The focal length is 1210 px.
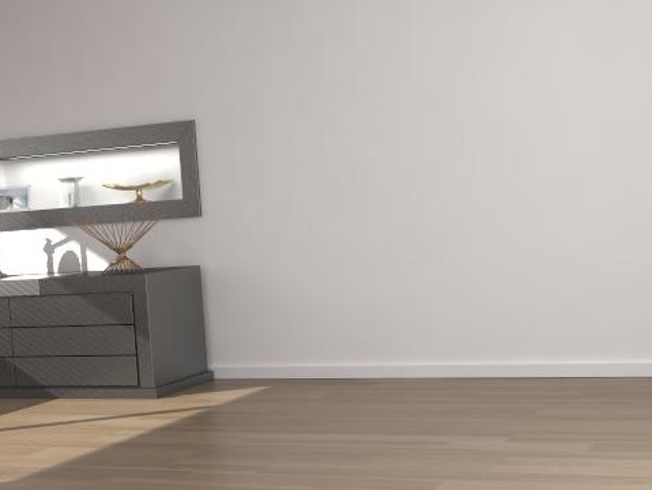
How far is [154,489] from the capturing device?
158 inches

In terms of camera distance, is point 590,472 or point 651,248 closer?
point 590,472

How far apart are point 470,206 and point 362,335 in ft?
2.84

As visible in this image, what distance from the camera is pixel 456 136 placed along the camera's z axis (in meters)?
5.75

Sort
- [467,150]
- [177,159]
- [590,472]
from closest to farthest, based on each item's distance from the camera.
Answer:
[590,472] → [467,150] → [177,159]

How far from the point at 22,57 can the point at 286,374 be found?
237cm

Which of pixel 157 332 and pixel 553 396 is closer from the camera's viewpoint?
pixel 553 396

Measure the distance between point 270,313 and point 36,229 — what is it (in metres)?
1.55

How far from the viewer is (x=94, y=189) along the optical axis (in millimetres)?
6993

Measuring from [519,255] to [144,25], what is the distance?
239 cm

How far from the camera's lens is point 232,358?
638 cm

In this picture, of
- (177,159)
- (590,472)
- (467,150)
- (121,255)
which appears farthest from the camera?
(177,159)

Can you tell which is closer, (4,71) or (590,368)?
(590,368)

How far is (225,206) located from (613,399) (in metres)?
2.35

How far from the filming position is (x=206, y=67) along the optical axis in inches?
249

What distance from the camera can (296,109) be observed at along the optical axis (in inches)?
241

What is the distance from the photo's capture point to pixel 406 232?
19.3 ft

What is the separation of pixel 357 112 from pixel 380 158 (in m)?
0.26

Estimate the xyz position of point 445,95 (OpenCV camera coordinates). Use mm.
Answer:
(575, -715, 5755)

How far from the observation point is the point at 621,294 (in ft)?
17.9

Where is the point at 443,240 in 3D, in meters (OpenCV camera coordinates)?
(0.57, -0.02, 5.82)

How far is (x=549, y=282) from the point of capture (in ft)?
18.4

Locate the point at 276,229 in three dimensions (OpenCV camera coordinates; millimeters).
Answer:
(-250, -81, 6205)
